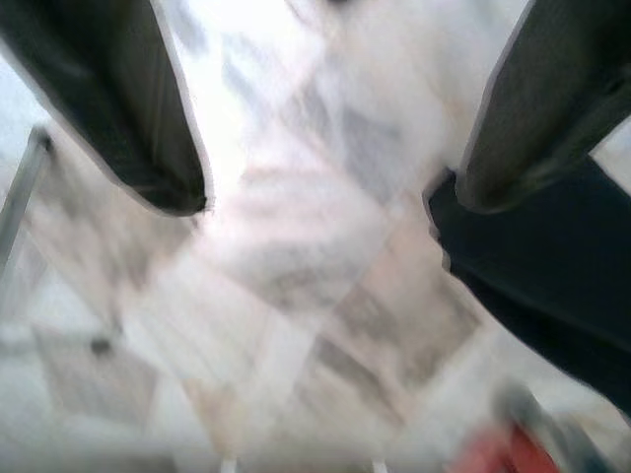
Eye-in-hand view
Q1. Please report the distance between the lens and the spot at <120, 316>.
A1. Looks like 809 millimetres.

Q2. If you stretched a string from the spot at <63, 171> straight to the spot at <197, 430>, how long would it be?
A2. Around 645 millimetres.

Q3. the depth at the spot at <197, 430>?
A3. Somewhere near 927 millimetres.

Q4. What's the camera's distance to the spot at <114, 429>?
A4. Around 924 millimetres.

